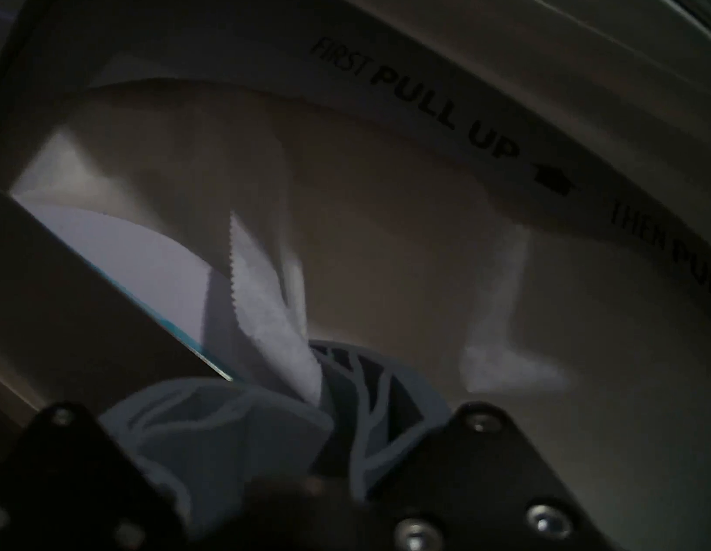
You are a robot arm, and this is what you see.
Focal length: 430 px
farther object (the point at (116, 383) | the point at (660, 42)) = The point at (116, 383)
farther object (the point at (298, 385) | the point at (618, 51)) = The point at (298, 385)
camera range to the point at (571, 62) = 7.2 centimeters
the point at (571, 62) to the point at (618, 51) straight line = 0.9 centimeters
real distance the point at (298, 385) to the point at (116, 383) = 4.3 centimeters
